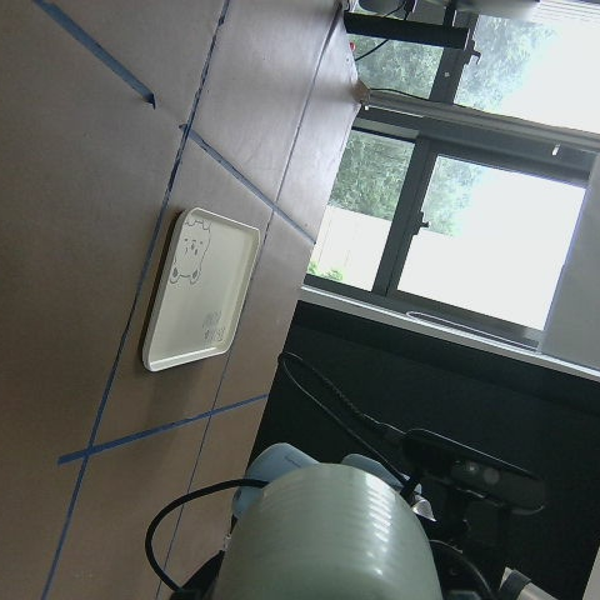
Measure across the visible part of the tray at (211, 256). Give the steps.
Real span ≈ 22.3 cm
Edge pixels: (182, 363), (222, 216)
Span in the image = sqrt((222 - 182)^2 + (363 - 216)^2) = 152 px
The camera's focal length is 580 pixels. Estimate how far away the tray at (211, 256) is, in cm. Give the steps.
Depth = focal length * real span / span in the image = 580 * 22.3 / 152 = 85.1 cm
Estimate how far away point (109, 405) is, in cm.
69.5
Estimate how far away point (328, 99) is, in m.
1.200
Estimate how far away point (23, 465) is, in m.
0.567
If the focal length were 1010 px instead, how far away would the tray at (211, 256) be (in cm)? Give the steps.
Depth = focal length * real span / span in the image = 1010 * 22.3 / 152 = 148.2 cm
